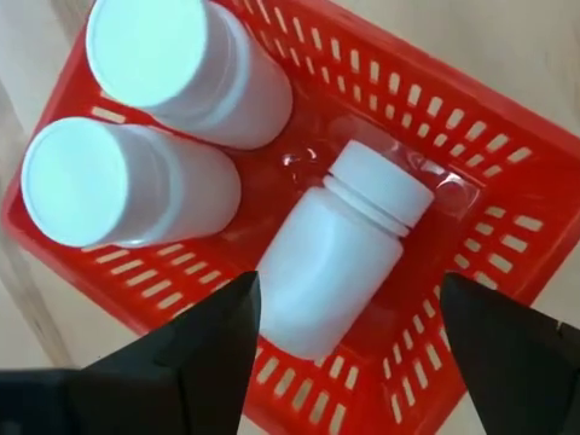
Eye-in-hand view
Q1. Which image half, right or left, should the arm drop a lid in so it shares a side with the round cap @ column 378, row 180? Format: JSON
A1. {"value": "right"}

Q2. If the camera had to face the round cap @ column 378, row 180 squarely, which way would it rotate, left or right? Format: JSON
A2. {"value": "right"}

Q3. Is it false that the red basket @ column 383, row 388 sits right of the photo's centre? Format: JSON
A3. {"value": "no"}

